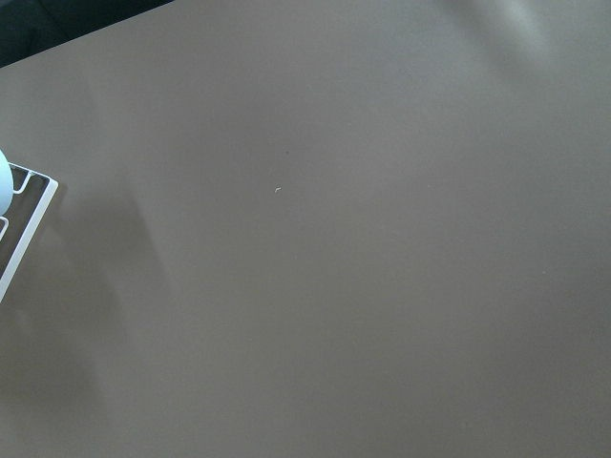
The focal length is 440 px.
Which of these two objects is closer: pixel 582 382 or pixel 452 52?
pixel 582 382

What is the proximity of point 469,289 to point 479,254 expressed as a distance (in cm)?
3.8

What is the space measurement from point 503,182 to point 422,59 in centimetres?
16.7

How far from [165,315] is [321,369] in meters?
0.162

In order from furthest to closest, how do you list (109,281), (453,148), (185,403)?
1. (453,148)
2. (109,281)
3. (185,403)

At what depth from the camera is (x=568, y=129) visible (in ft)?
1.590

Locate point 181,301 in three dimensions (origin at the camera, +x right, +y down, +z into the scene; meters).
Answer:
(-0.124, 0.070, 0.443)

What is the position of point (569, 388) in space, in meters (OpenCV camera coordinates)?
(0.250, 0.150, 0.420)

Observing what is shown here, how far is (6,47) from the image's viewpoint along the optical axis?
1.704 feet

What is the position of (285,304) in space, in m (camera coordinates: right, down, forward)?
(-0.020, 0.073, 0.441)

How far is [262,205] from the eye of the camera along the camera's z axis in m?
0.466

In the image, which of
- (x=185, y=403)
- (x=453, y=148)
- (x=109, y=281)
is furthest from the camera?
(x=453, y=148)

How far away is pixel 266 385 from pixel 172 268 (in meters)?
0.150

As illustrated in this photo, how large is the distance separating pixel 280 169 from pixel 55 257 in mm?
248

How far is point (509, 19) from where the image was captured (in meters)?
0.519

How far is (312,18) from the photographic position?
1.705 ft

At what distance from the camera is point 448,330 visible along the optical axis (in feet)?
1.423

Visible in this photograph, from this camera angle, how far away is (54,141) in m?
0.485

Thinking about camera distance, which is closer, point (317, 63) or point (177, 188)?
point (177, 188)

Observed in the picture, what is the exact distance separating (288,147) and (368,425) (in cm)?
29.0

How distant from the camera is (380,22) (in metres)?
0.518

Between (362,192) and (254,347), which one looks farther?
(362,192)

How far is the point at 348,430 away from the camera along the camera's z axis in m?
0.413
